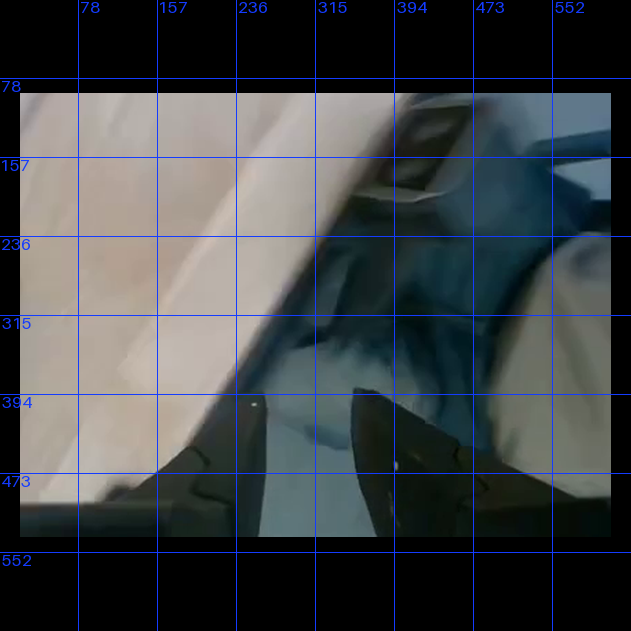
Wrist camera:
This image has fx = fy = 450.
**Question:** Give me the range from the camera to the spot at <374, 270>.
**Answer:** 7.7 inches

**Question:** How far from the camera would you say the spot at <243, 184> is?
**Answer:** 6.7 inches

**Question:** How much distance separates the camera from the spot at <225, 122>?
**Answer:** 6.3 inches

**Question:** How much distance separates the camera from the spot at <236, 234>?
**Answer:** 6.8 inches

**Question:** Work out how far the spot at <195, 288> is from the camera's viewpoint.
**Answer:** 6.7 inches

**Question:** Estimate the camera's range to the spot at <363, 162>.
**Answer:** 7.6 inches

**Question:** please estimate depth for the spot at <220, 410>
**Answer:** 7.6 inches

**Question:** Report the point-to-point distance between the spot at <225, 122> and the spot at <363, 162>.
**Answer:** 2.5 inches

